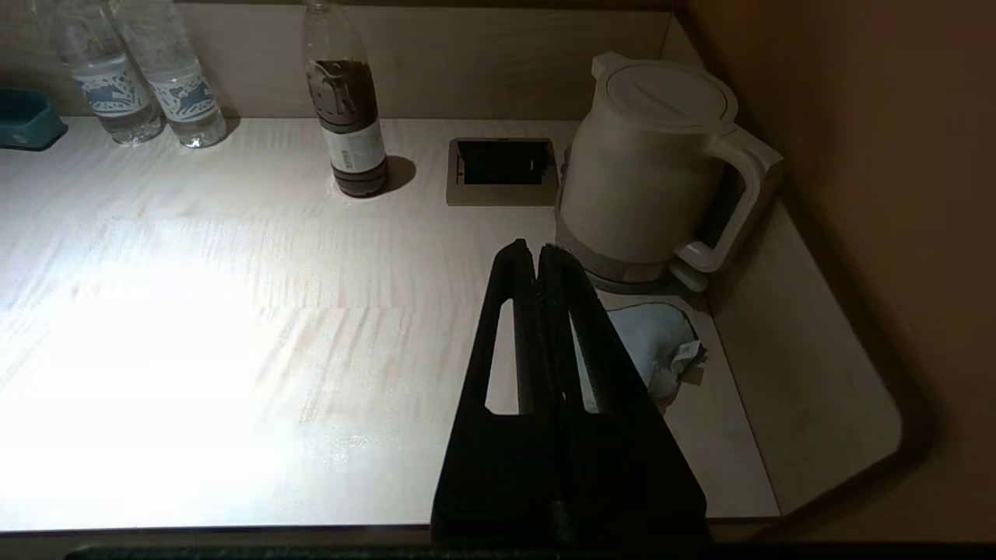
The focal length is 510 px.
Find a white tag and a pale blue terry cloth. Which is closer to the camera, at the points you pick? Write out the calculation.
White tag: at (358, 154), depth ≈ 54.6 cm
Pale blue terry cloth: at (651, 325), depth ≈ 42.1 cm
Comparison: 42.1 < 54.6
Closer: pale blue terry cloth
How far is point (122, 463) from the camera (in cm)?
39.5
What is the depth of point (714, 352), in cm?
47.3
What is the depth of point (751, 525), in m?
0.380
